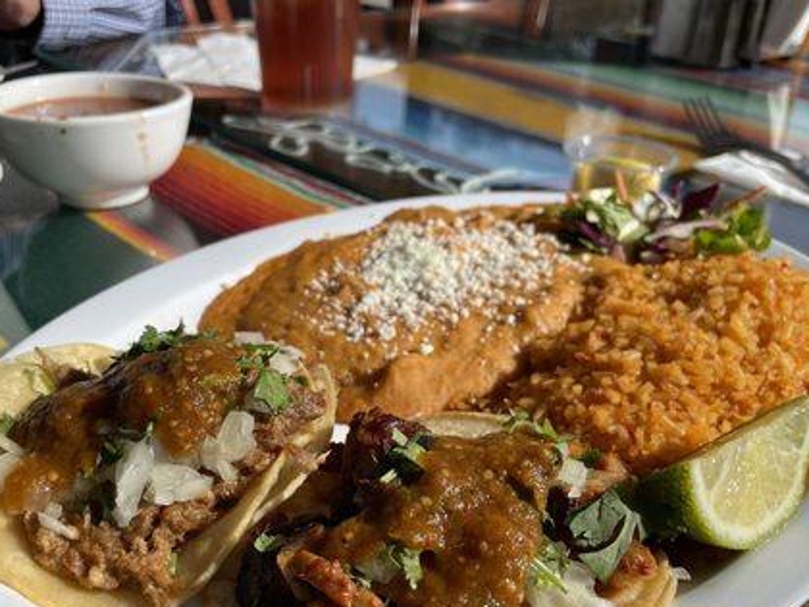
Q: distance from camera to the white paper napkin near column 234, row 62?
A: 81.4 centimetres.
